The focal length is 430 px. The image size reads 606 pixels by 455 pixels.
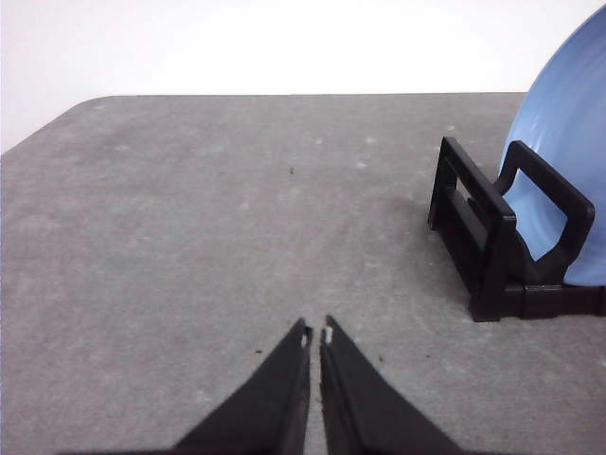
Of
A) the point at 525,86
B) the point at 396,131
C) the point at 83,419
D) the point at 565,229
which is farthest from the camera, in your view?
the point at 525,86

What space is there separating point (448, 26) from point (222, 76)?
0.354 meters

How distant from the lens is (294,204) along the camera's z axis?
0.409 m

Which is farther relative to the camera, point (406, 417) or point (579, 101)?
point (579, 101)

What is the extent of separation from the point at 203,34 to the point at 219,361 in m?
0.560

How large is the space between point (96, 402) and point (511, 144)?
32.9 centimetres

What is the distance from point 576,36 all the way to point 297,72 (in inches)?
17.09

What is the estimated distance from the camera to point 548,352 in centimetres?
25.8

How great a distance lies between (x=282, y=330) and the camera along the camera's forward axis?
27.5 centimetres

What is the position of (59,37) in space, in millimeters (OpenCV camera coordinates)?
(-394, -291, 664)

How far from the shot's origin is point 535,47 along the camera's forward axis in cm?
65.4

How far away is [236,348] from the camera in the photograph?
0.263 m

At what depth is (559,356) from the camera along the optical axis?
255mm

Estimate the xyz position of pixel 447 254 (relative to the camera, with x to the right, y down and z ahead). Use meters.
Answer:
(0.104, 0.022, 0.340)

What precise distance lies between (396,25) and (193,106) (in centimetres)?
32.8

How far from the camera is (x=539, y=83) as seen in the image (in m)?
0.357

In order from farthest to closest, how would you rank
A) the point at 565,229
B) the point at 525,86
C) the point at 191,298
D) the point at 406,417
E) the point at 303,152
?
the point at 525,86, the point at 303,152, the point at 191,298, the point at 565,229, the point at 406,417

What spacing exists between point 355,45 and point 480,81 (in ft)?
0.676

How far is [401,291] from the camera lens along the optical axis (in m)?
0.305

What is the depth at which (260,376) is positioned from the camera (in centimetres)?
9.0

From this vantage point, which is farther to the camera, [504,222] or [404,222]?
[404,222]

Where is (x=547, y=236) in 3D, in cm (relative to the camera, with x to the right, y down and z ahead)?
(17.4, 0.7, 32.4)

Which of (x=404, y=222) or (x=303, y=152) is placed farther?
(x=303, y=152)
